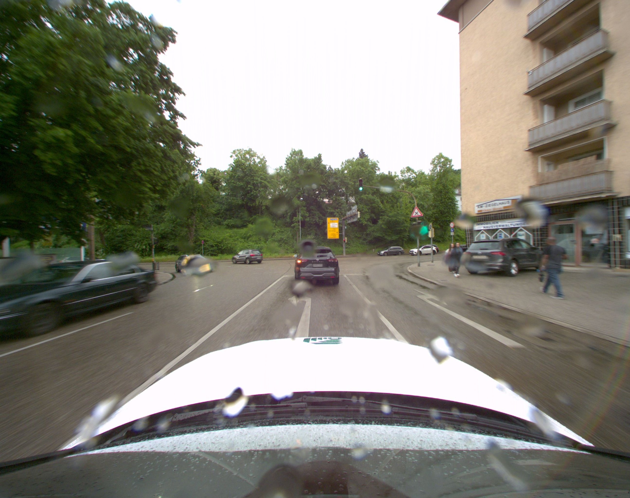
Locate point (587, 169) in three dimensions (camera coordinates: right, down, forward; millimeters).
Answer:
(11485, -3302, 10102)

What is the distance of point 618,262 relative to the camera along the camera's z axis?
9.77 metres

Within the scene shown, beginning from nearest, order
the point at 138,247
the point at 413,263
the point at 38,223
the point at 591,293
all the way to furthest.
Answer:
the point at 591,293, the point at 38,223, the point at 413,263, the point at 138,247

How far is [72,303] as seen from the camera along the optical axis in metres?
5.36

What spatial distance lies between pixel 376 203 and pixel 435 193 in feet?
45.2

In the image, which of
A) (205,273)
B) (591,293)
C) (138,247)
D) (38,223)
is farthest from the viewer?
(138,247)

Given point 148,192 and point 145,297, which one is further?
point 148,192

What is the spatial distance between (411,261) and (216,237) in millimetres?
31555

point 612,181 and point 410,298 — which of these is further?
point 612,181

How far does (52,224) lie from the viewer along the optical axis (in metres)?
11.2

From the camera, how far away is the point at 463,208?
16.1 m

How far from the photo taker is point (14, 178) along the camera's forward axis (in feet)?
33.9

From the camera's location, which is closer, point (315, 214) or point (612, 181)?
point (612, 181)

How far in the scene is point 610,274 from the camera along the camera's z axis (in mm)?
9238

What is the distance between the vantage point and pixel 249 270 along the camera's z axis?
1858 cm

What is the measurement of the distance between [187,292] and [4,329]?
16.5 feet

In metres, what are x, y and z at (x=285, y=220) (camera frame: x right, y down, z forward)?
(-7.83, -6.14, 54.96)

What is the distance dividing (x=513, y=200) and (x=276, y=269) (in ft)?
52.6

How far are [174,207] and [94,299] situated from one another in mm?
35772

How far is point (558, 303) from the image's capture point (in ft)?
19.4

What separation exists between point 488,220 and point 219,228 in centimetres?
4826

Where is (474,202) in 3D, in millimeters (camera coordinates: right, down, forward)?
(10135, -2928, 15386)

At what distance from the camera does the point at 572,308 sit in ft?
17.8
